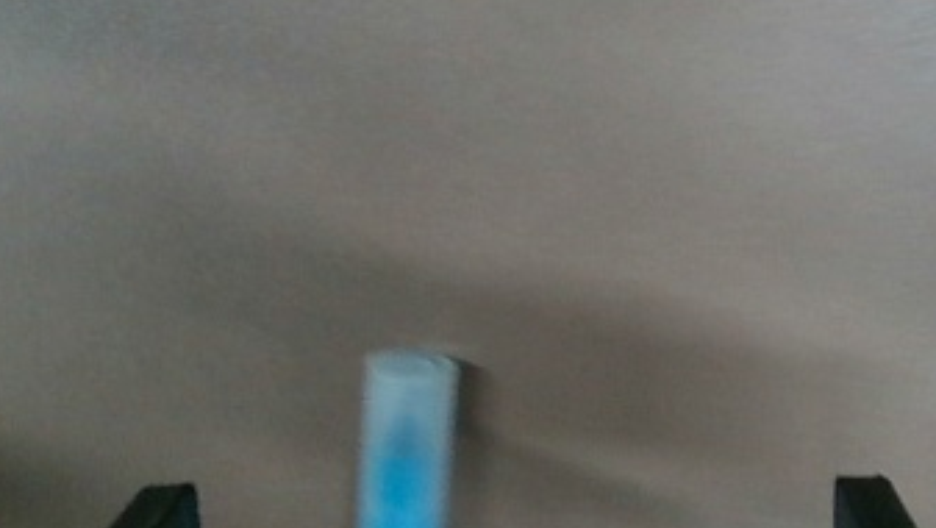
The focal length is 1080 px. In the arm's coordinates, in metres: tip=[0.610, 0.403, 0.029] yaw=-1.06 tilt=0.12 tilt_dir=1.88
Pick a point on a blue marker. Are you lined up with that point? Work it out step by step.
Blue marker: at (406, 401)
Where the gripper would land: (548, 424)
Gap right in the picture ≈ -0.024 m
Gap up in the picture ≈ 0.006 m
Picture right, in the arm's axes = (cos(yaw), sin(yaw)) = (cos(-1.06), sin(-1.06)) = (0.489, -0.872)
Picture up, in the arm's axes = (-sin(yaw), cos(yaw)) = (0.872, 0.489)
Move = gap right × picture right + gap up × picture up = -0.024 × (0.489, -0.872) + 0.006 × (0.872, 0.489) = (-0.007, 0.024) m
Goal = tip + move = (0.610, 0.403) + (-0.007, 0.024) = (0.603, 0.427) m
Distance to move = √((-0.007)² + 0.024²) = 0.025 m
Lined up (within 0.02 m)? 0.025 ≥ 0.02, so no
